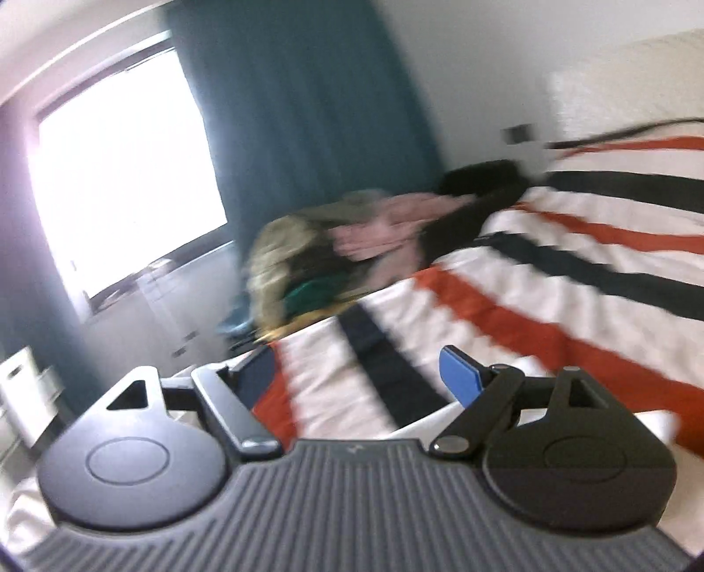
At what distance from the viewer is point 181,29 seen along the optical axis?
1.35m

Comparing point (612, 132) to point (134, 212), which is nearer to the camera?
point (612, 132)

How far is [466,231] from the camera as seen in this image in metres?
1.22

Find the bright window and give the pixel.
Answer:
[118, 167]

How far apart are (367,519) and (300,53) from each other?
2082 millimetres

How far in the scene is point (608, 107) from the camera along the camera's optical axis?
0.75 meters

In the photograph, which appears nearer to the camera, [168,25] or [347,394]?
[347,394]

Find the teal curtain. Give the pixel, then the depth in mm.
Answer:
[299,110], 1648 mm

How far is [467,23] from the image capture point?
46.28 inches

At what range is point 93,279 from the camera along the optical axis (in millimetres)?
1572

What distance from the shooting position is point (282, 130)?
1.64m

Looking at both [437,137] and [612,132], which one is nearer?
[612,132]

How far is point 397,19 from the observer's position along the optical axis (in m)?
1.58

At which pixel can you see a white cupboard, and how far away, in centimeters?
(145, 317), 159.5 centimeters

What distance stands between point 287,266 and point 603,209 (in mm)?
1202

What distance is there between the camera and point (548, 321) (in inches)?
17.20

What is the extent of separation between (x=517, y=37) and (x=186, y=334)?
84.93 inches

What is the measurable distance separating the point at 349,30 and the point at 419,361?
2.05 meters

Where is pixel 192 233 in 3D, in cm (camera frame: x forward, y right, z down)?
(176.8, -98.6, -25.7)

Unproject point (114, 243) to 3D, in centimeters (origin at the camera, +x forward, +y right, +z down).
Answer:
(161.1, -150.2, -20.1)
